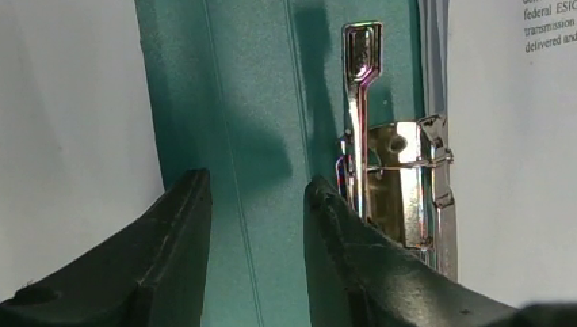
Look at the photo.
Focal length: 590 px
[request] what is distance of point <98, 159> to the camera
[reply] 14.4cm
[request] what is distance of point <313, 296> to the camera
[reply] 12.2cm
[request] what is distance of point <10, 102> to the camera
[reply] 13.3cm
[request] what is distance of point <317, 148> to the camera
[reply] 16.1cm
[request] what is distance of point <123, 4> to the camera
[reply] 13.3cm
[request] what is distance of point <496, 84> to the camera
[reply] 17.1cm
